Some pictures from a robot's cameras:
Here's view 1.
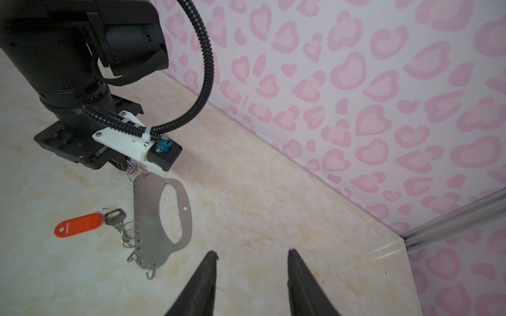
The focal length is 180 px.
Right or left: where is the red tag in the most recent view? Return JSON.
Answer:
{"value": "left"}
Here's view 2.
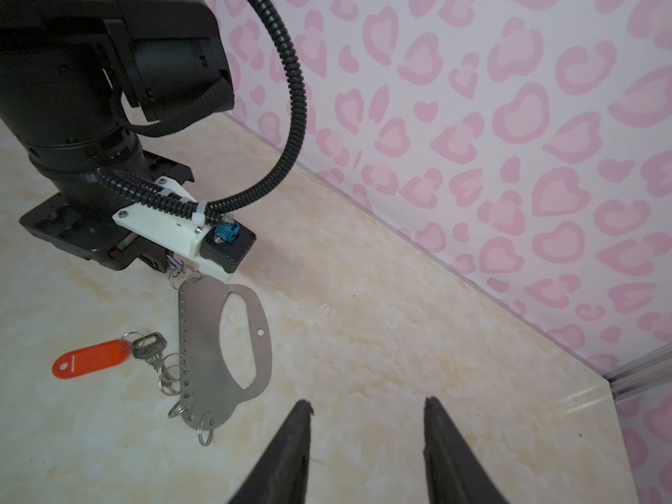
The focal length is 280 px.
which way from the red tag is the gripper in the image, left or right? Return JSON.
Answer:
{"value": "right"}
